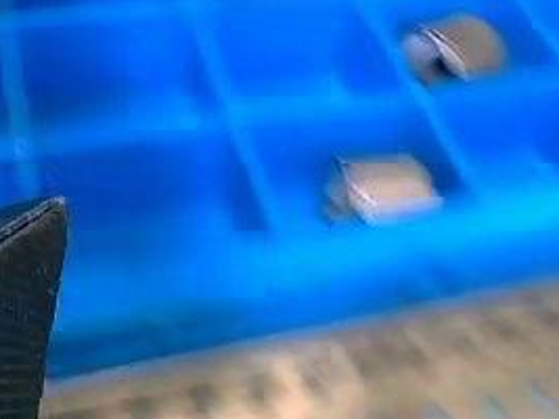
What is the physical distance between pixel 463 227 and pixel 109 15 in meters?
0.118

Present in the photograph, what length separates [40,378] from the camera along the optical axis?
93 mm

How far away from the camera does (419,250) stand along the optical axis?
182mm

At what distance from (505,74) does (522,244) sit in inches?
3.54

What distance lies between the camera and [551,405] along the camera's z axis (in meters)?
0.225

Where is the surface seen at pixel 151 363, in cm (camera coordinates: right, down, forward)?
(-2.7, 3.2, 17.6)

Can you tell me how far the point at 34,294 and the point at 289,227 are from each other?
0.140m

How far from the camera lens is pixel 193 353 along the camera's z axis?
7.09 inches

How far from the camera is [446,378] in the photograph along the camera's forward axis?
22.3 centimetres

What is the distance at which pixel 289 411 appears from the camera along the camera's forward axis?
0.210m

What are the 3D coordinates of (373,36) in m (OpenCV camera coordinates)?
(0.029, -0.053, 0.249)

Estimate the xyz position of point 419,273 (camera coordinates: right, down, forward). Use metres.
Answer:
(0.032, 0.014, 0.189)

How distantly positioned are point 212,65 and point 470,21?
91 mm

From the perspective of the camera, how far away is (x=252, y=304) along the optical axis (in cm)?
17.3

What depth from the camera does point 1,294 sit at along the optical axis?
8.0 cm

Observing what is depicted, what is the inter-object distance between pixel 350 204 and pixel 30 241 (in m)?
0.137

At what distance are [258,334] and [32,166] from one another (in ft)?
0.231

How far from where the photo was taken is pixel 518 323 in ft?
0.768
